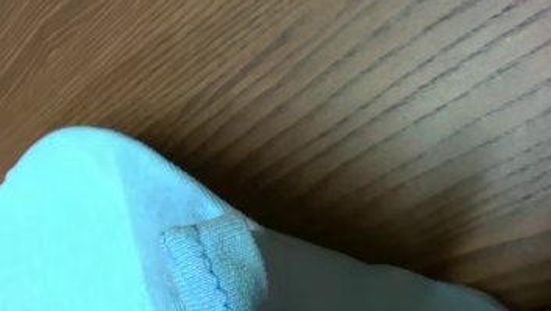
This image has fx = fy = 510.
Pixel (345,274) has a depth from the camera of 8.6 inches.
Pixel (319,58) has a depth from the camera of 9.2 inches.
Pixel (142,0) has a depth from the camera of 11.0 inches.
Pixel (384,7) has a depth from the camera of 8.6 inches.
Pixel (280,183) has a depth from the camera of 9.7 inches.
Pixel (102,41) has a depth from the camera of 11.7 inches.
